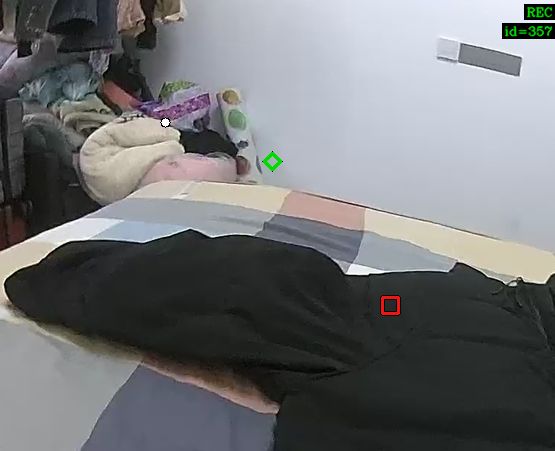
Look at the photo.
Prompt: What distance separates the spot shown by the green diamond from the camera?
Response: Depth: 2.10 meters.

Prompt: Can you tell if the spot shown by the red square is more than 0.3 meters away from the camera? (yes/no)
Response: Yes.

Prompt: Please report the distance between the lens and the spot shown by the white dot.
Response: Depth: 1.92 meters.

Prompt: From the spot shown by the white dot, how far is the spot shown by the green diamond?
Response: It's about 0.52 meters.

